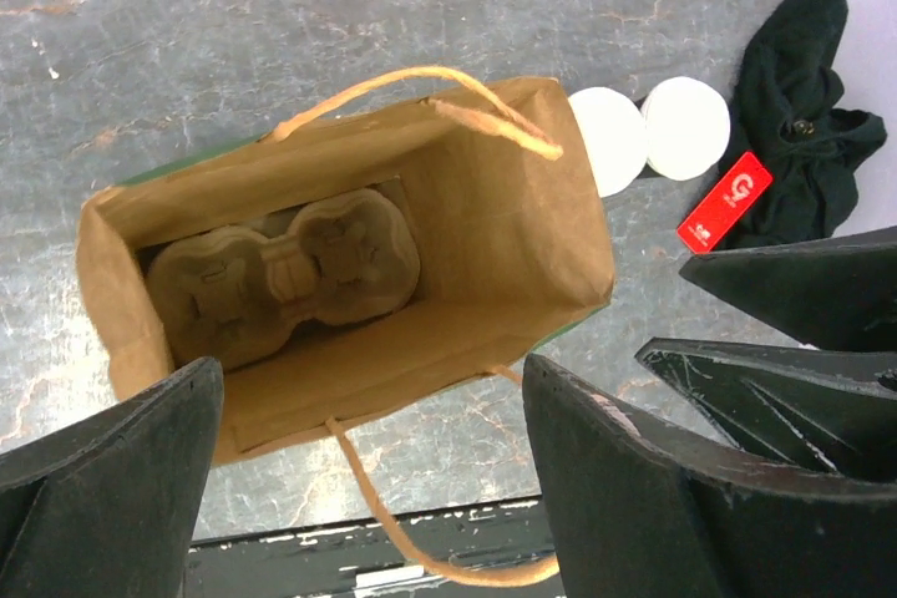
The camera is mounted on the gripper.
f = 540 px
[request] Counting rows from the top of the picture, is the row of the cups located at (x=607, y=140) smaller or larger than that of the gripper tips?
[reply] smaller
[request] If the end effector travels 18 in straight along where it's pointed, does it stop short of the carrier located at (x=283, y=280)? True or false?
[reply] false
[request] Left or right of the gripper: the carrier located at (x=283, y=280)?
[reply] left
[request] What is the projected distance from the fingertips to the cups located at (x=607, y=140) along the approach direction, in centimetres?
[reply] 30.3
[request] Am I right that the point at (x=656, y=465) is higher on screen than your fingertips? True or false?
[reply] false
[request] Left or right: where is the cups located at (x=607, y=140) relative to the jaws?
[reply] right
